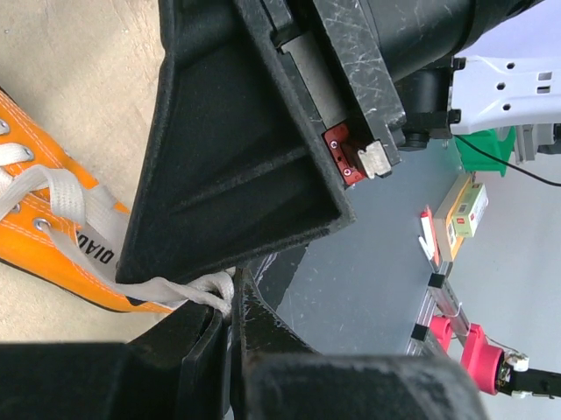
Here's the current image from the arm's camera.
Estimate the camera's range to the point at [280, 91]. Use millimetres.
Roughly 93 millimetres

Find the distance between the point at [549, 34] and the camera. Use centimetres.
Roughly 31.6 centimetres

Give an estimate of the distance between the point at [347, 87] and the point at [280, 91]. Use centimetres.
Roughly 2.0 centimetres

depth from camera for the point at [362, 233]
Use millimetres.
Roughly 553 millimetres

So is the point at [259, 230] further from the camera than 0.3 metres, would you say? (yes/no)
No

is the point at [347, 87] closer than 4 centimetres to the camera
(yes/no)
No

